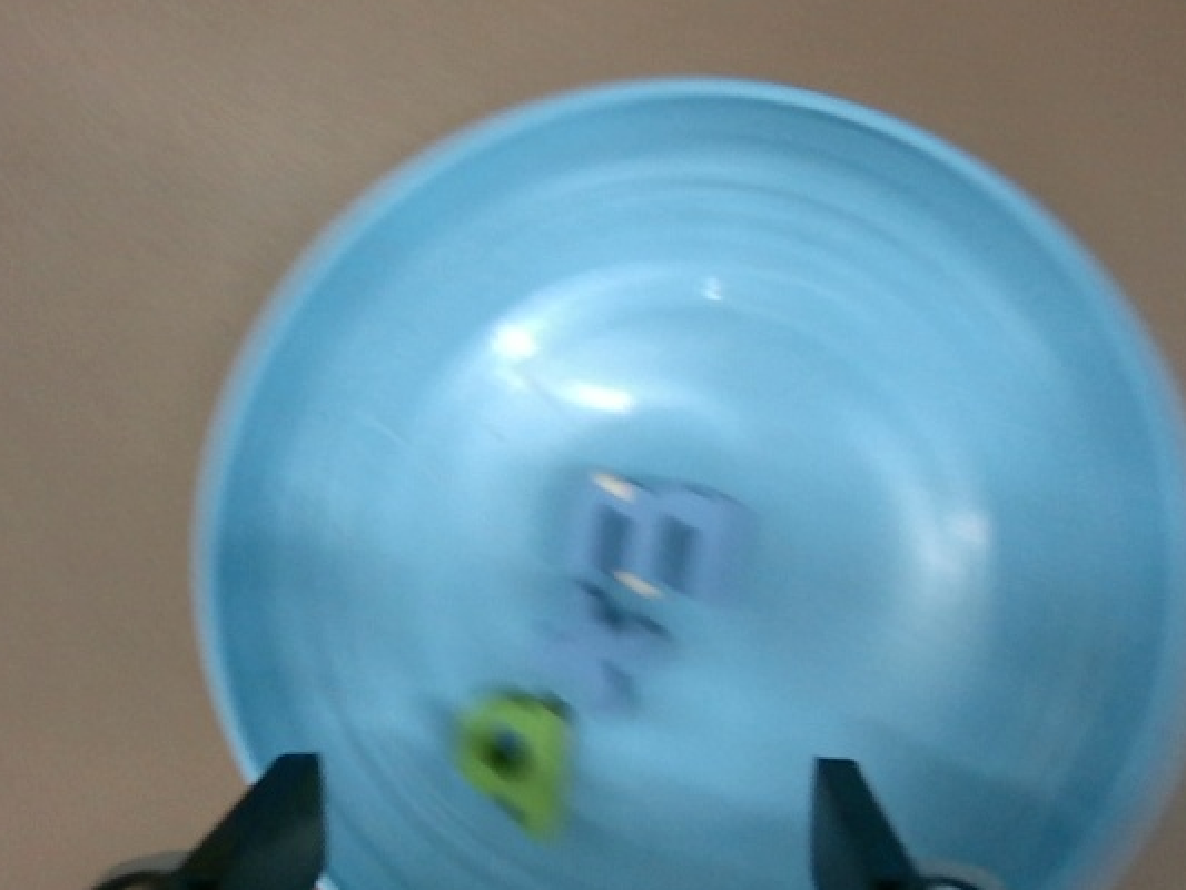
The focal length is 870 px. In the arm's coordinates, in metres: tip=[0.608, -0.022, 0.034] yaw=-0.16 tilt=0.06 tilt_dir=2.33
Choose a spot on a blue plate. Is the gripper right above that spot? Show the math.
Blue plate: at (759, 294)
Going straight down, the gripper lands at: (583, 748)
Offset right in the picture ~ 0.040 m
Offset up in the picture ~ 0.101 m
Picture right, in the arm's axes = (cos(yaw), sin(yaw)) = (cos(-0.16), sin(-0.16)) = (0.987, -0.159)
Picture up, in the arm's axes = (-sin(yaw), cos(yaw)) = (0.159, 0.987)
Move = offset right * picture right + offset up * picture up = 0.040 * (0.987, -0.159) + 0.101 * (0.159, 0.987) = (0.056, 0.093) m
New position = tip + move = (0.608, -0.022) + (0.056, 0.093) = (0.664, 0.071) m
Length of the move = sqrt(0.056**2 + 0.093**2) = 0.109 m
Lined up (within 0.02 m)? 0.109 >= 0.02, so no
